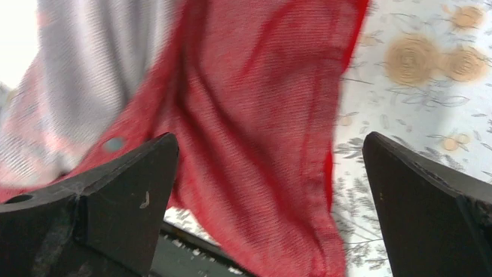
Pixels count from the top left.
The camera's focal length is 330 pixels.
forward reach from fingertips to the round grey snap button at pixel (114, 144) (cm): 2.5
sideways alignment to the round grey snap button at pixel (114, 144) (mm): 97 left
